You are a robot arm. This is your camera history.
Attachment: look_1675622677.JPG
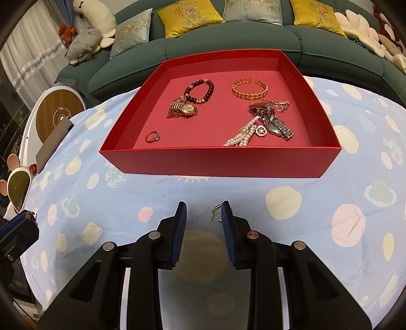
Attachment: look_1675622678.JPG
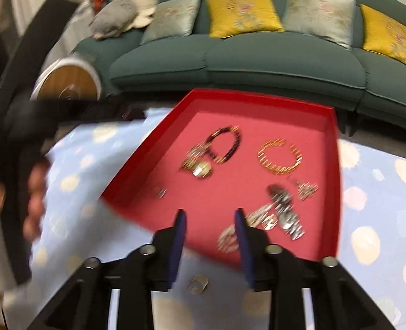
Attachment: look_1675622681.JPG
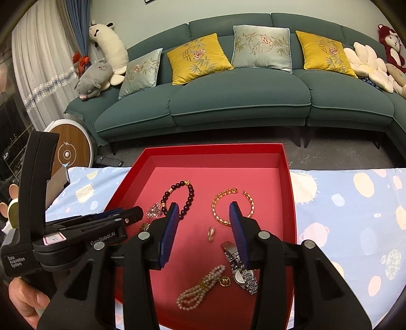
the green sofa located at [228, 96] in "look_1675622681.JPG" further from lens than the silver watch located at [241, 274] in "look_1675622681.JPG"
yep
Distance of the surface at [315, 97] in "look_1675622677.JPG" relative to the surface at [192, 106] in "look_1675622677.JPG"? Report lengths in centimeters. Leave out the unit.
16.5
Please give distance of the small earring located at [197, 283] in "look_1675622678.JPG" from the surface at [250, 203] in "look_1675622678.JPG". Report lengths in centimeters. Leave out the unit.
10.7
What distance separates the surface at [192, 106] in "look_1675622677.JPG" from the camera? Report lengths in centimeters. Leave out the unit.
21.6
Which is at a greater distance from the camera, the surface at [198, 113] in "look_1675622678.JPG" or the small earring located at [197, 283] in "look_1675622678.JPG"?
surface at [198, 113] in "look_1675622678.JPG"
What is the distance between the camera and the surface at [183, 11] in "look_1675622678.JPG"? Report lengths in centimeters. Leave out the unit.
94.5
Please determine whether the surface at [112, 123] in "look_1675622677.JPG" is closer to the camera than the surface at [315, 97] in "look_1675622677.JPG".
nope
